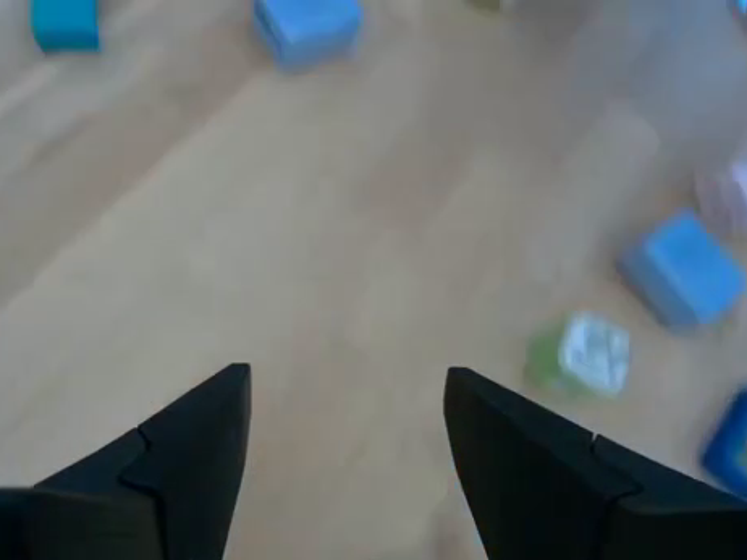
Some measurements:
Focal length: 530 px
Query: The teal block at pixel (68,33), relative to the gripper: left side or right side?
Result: left
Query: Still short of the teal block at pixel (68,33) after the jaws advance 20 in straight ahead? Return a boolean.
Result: false
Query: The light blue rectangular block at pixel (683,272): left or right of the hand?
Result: right
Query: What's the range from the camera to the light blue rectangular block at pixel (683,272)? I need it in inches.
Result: 11.9
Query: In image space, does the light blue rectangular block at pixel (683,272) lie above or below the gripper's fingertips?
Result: above
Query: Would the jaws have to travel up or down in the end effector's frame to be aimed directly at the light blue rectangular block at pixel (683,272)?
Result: down
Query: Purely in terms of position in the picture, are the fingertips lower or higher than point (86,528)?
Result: higher
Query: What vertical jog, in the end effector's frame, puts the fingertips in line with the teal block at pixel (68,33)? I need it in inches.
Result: 3.8 up
